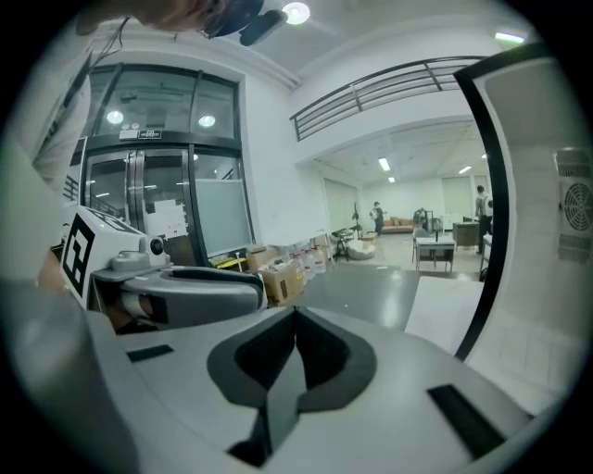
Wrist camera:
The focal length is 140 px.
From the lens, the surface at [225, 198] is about 7.3 feet away.
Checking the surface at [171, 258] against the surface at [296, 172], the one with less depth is the surface at [171, 258].
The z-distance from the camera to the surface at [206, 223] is 6.5 feet.
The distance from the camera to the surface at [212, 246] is 6.8 feet.
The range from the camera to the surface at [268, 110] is 7.9 feet.
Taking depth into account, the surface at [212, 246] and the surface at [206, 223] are 1.3 feet apart.
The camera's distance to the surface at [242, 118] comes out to 7.0 feet.
